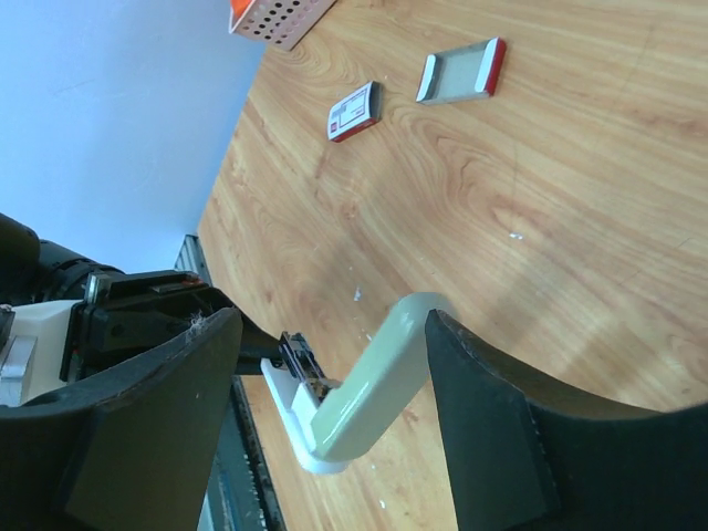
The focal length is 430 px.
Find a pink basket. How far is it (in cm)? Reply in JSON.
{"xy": [279, 22], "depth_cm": 54.2}
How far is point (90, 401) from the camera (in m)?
0.071
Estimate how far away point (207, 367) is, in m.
0.114
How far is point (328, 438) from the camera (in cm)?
20.1
